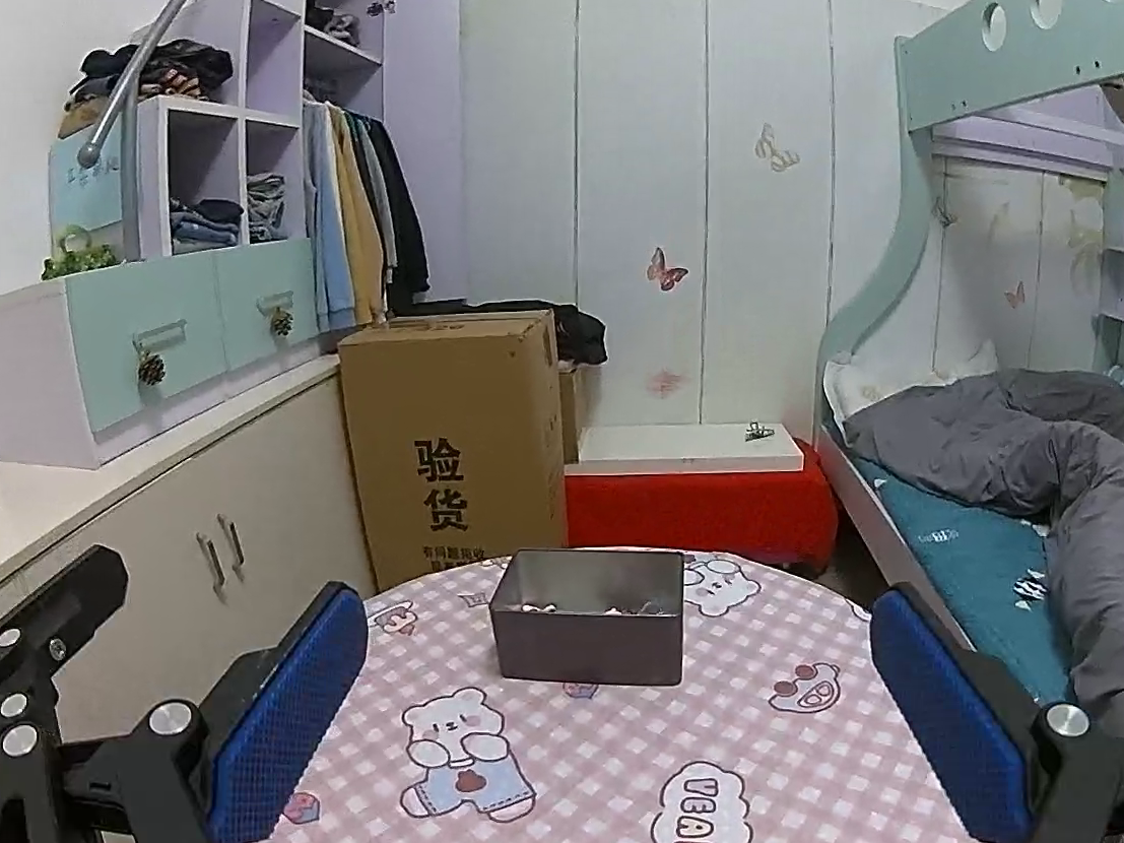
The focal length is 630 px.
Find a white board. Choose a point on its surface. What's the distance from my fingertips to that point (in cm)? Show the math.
Where the fingertips would meet: at (622, 585), depth: about 12.9 cm
White board: at (644, 55), depth: about 168.7 cm
Forward = object depth - fingertip depth = 168.7 - 12.9 = 155.8 cm
Right of the fingertips: about 8.2 cm
Down from the fingertips: about -111.9 cm
Straight-line distance = sqrt(forward^2 + right^2 + down^2) = sqrt(155.8^2 + 8.2^2 + (-111.9)^2) = 192.0 cm
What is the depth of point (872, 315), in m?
1.86
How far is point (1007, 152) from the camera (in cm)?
165.0
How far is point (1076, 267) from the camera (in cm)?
175.2
